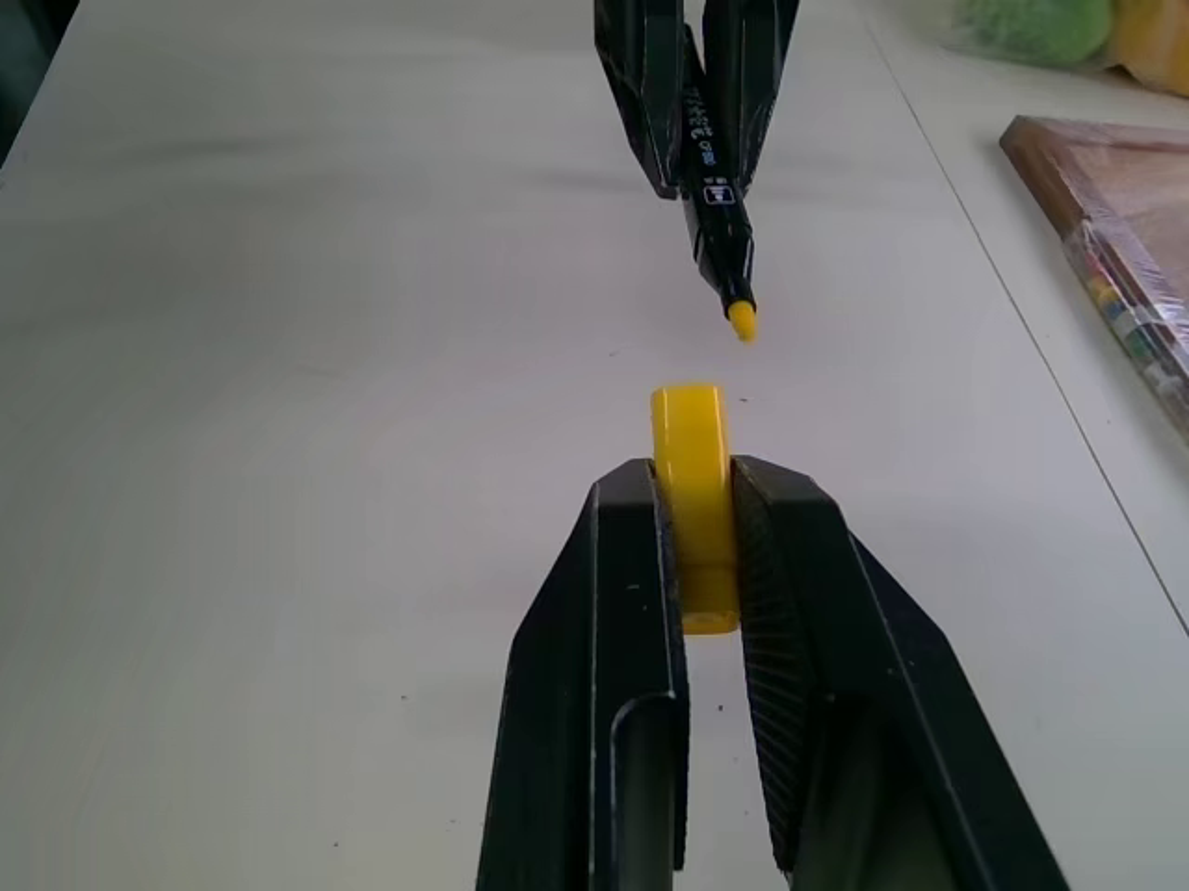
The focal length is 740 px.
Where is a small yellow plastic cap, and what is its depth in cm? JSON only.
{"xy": [693, 464], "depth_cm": 9.4}
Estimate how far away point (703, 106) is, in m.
0.151
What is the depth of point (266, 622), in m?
0.194
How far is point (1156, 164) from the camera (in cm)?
38.8
